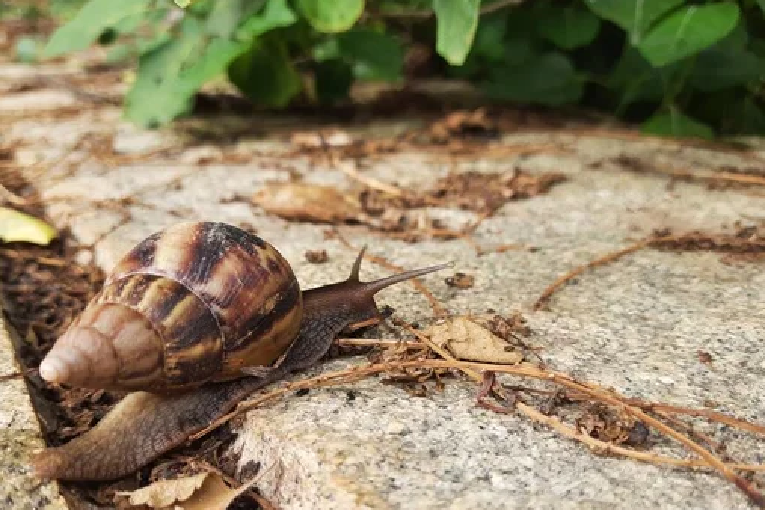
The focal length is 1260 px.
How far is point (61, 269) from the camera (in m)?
0.403
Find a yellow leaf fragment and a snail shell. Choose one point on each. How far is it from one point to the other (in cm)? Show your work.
Yellow leaf fragment: at (177, 503), depth ≈ 28.6 cm
Snail shell: at (181, 313), depth ≈ 30.8 cm
Offset in the image plane ≈ 4.3 cm
Depth offset = 30.8 − 28.6 = 2.2 cm
Straight-line distance = √(offset in the image plane² + depth offset²) = √(4.3² + 2.2²) = 4.8 cm
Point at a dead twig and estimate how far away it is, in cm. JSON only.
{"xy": [593, 266], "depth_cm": 37.8}
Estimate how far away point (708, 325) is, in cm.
33.5
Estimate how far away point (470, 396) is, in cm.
30.7
